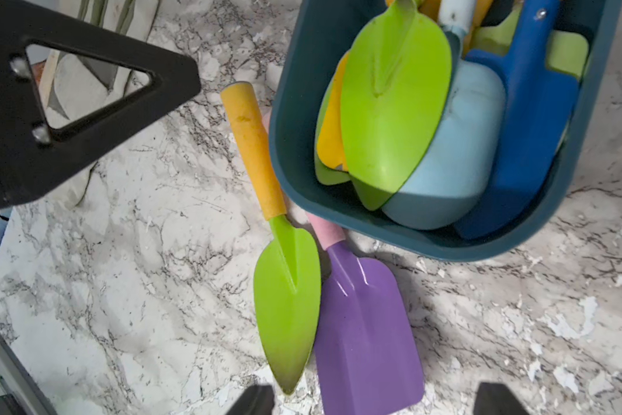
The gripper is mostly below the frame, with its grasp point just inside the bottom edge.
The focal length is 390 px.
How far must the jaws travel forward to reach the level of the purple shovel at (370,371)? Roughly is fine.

Roughly 4 inches ahead of the tips.

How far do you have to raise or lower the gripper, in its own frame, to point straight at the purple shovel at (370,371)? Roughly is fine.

Move 4 inches down.

